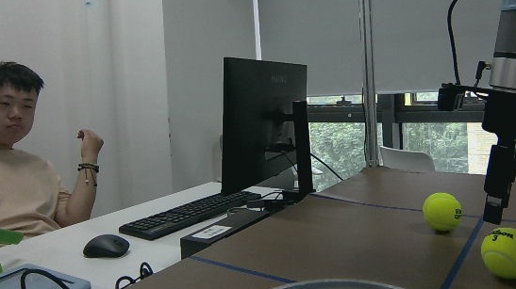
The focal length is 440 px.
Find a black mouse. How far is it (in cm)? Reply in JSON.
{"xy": [107, 245], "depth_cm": 102.1}
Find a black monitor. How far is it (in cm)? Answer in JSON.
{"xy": [266, 125], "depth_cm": 116.3}
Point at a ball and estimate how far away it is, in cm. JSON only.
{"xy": [507, 249], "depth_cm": 58.1}
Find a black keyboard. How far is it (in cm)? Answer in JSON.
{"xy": [151, 228], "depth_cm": 115.8}
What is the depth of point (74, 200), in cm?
140.4
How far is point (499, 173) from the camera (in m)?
0.55
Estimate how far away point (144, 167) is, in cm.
237.7
